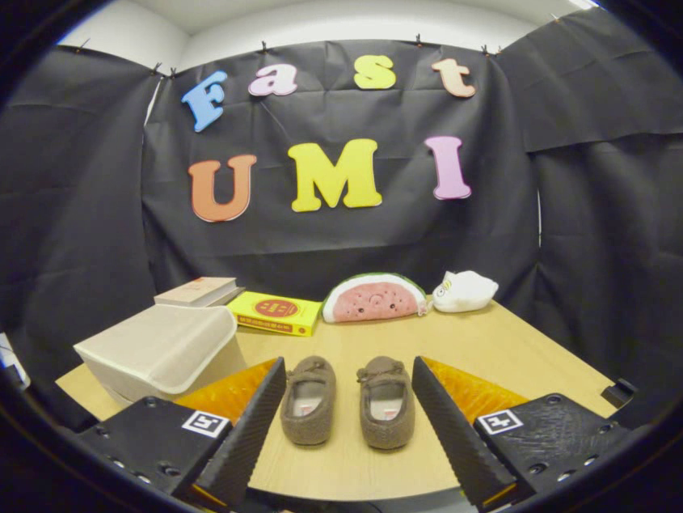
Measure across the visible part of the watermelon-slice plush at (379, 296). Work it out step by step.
Real span ≈ 28.3 cm
Edge pixels: (325, 301), (423, 292)
Span in the image = √((423 − 325)² + (301 − 292)²) = 98 px
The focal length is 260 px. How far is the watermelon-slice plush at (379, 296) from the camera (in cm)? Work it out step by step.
Distance = focal length × real span ÷ span in the image = 260 × 28.3 ÷ 98 = 75.1 cm
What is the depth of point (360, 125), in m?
0.978
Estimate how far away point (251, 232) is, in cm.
101.1
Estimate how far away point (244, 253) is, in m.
1.009
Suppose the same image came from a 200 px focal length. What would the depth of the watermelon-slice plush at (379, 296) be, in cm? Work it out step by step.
Distance = focal length × real span ÷ span in the image = 200 × 28.3 ÷ 98 = 57.8 cm
